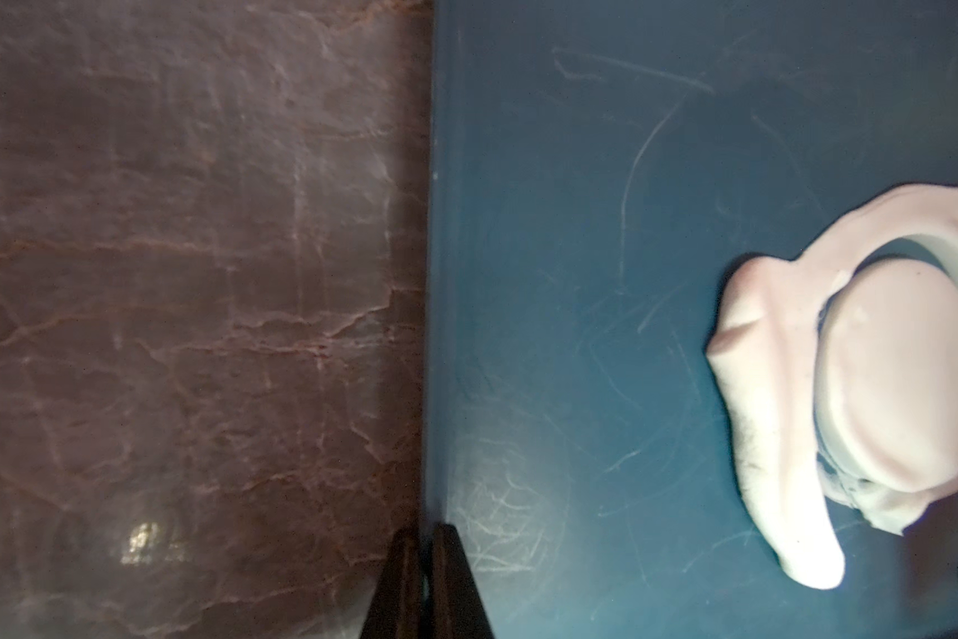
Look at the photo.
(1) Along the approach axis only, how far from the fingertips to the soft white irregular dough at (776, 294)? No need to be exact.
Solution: Something like 4 cm.
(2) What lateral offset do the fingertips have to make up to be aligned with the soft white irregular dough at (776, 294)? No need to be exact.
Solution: Best guess: 10 cm to the right.
